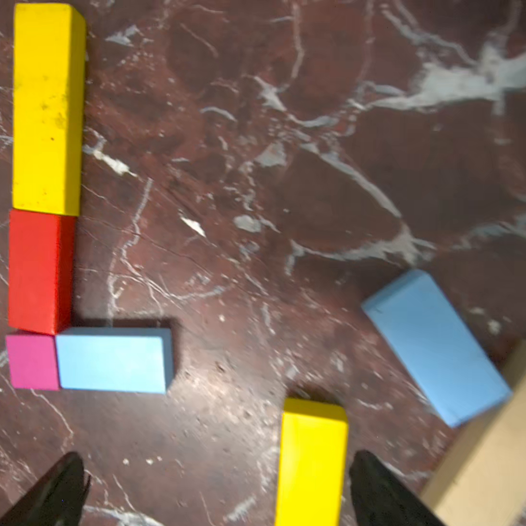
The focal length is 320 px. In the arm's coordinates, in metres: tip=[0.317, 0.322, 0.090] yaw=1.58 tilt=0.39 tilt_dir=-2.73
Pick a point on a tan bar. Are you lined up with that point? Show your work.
Tan bar: at (509, 449)
Where the gripper would land: (241, 368)
Offset right in the picture ≈ 0.118 m
Offset up in the picture ≈ -0.021 m
Picture right, in the arm's axes = (cos(yaw), sin(yaw)) = (cos(1.58), sin(1.58)) = (-0.009, 1.000)
Picture up, in the arm's axes = (-sin(yaw), cos(yaw)) = (-1.000, -0.009)
Move = offset right * picture right + offset up * picture up = 0.118 * (-0.009, 1.000) + (-0.021) * (-1.000, -0.009) = (0.020, 0.118) m
Target = tip + move = (0.317, 0.322) + (0.020, 0.118) = (0.337, 0.440) m
Length of the move = sqrt(0.020^2 + 0.118^2) = 0.120 m
Lined up (within 0.02 m)? 0.120 >= 0.02, so no
